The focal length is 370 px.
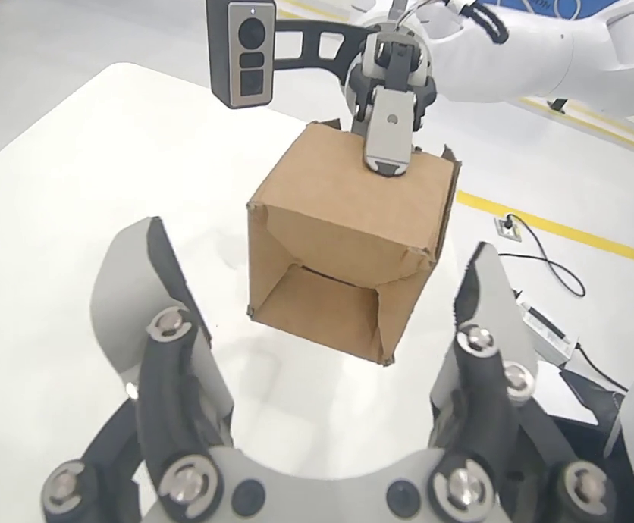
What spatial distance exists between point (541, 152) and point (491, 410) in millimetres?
2732

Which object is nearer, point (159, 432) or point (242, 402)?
point (159, 432)

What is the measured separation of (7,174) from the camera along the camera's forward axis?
39.2 centimetres

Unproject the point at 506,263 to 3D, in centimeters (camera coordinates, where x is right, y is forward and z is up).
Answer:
(80.8, 151.1, -0.9)

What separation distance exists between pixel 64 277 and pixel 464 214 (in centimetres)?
162.3

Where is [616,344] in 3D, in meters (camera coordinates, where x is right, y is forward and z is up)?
(1.197, 1.373, -0.334)

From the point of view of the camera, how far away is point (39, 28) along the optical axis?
1669 millimetres

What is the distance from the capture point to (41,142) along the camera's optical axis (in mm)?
433

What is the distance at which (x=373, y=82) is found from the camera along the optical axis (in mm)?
191

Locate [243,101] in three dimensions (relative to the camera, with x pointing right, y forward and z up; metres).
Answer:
(-0.049, 0.236, 0.106)

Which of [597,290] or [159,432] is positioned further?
[597,290]

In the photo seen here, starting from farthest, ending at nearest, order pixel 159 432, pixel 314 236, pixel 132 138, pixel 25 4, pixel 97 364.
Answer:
pixel 25 4, pixel 132 138, pixel 97 364, pixel 314 236, pixel 159 432

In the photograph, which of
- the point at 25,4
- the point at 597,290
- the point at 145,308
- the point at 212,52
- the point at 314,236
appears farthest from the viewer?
the point at 25,4

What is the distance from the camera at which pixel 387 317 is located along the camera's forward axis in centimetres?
17.0

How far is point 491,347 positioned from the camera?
0.278 feet

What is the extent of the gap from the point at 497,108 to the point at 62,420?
9.781ft

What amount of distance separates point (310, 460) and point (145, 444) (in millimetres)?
279

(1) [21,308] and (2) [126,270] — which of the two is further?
(1) [21,308]

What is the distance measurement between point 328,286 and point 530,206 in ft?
6.58

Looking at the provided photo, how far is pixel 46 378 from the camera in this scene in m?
0.29

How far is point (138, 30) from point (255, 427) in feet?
7.54

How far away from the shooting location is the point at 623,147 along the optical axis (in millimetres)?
2711

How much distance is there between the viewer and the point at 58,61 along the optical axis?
1541mm
